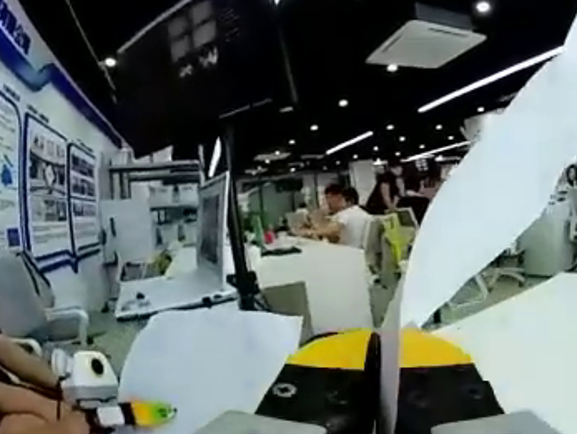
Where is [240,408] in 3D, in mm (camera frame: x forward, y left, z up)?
(290, 54, -176)

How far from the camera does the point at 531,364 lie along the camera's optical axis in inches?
16.69

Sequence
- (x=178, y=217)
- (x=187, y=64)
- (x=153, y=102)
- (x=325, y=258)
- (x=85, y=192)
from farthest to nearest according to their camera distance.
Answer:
(x=178, y=217), (x=85, y=192), (x=325, y=258), (x=153, y=102), (x=187, y=64)

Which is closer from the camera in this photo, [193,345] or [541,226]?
[193,345]

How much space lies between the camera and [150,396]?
0.330 m

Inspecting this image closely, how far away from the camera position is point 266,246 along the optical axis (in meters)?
2.710

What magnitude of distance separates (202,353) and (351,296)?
1.928 metres

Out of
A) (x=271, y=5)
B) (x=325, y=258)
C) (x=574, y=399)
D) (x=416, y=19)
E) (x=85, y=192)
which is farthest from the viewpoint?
(x=85, y=192)

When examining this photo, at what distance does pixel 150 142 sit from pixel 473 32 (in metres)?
3.067

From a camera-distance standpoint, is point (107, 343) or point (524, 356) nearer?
point (524, 356)

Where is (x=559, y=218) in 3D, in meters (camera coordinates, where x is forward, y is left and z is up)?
(2.704, -2.636, -0.096)

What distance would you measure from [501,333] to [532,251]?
3125 mm

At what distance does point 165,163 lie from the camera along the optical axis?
4.754m

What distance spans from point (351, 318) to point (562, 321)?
1.709m

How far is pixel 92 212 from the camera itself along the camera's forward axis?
3820mm

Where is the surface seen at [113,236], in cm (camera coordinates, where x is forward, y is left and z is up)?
(416.5, 230.0, -31.6)

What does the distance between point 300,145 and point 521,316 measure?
4998 millimetres

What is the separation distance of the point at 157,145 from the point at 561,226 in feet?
11.630

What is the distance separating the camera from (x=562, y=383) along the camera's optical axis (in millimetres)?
341

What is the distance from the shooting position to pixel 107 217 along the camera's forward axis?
4156mm

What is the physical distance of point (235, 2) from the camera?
0.667m

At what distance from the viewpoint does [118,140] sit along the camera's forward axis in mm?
5213

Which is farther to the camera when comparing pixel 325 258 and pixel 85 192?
pixel 85 192
